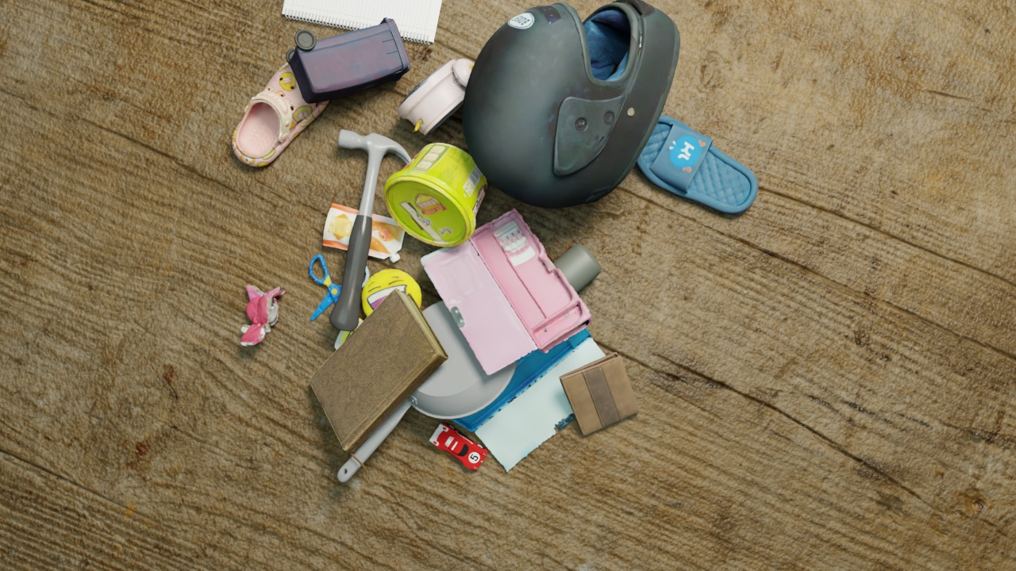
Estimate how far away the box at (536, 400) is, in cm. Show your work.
Endpoints: (486, 448), (603, 352)
Actual span ≈ 23.5 cm
Span in the image = √((603 - 486)² + (448 - 352)²) = 151 px
Focal length ≈ 730 px
Distance = focal length × actual span / span in the image = 730 × 23.5 / 151 = 113.6 cm
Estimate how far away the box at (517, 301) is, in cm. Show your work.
Endpoints: (477, 229), (546, 351)
Actual span ≈ 21.0 cm
Span in the image = √((546 - 477)² + (351 - 229)²) = 140 px
Distance = focal length × actual span / span in the image = 730 × 21.0 / 140 = 109.5 cm
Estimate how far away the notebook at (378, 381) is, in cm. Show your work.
Endpoints: (427, 320), (331, 426)
Actual span ≈ 21.1 cm
Span in the image = √((427 - 331)² + (426 - 320)²) = 143 px
Distance = focal length × actual span / span in the image = 730 × 21.1 / 143 = 107.7 cm
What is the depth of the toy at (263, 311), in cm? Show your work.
Endpoints: (251, 285), (245, 346)
Actual span ≈ 9.7 cm
Span in the image = √((251 - 245)² + (346 - 285)²) = 61 px
Distance = focal length × actual span / span in the image = 730 × 9.7 / 61 = 116.1 cm
